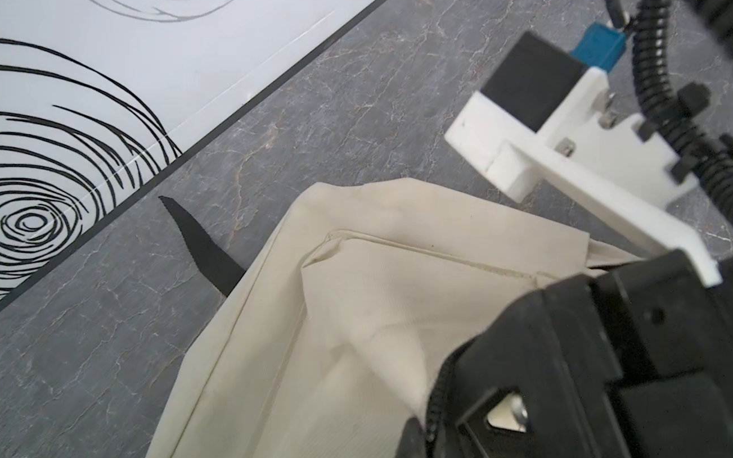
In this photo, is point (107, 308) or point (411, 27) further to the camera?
point (411, 27)

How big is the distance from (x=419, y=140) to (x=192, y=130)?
27.7 cm

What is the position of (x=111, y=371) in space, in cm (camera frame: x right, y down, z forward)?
(-20.3, 10.9, 35.5)

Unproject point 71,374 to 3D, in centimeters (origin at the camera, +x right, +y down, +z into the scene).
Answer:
(-23.8, 11.2, 36.4)

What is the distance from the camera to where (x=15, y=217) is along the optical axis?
43.2cm

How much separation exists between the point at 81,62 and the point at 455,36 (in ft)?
1.25

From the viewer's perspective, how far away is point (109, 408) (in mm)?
340

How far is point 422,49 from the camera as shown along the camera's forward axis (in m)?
0.45

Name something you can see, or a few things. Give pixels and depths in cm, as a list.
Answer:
- zipper (434, 403): 9.3 cm

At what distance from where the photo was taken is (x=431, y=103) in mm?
406

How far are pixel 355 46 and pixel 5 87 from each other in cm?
32.5

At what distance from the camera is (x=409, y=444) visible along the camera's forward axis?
82 millimetres

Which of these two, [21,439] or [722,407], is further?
[21,439]

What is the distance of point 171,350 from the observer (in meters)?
0.35

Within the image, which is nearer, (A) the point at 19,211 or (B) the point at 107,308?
(B) the point at 107,308

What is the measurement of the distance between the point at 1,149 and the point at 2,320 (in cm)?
14.6

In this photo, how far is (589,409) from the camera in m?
0.06

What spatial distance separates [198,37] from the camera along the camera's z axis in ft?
1.45
